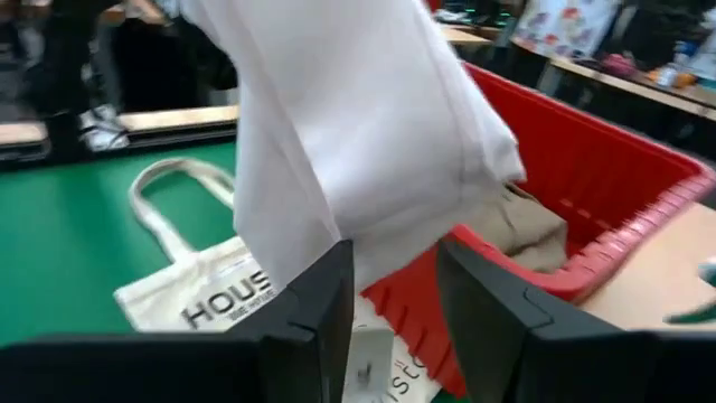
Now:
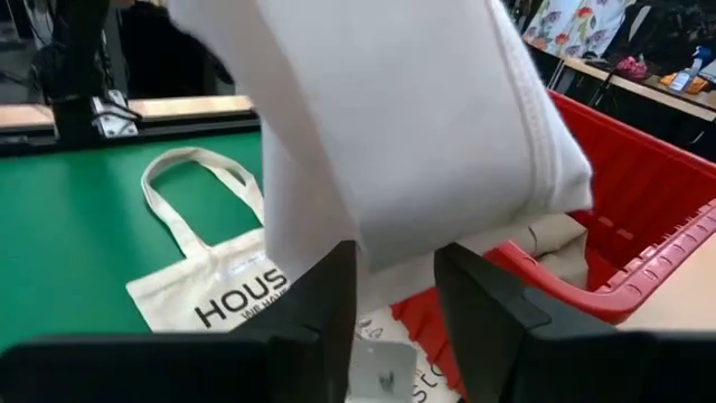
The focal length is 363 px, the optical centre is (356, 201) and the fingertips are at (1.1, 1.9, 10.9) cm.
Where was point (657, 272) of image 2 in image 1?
[612, 254]
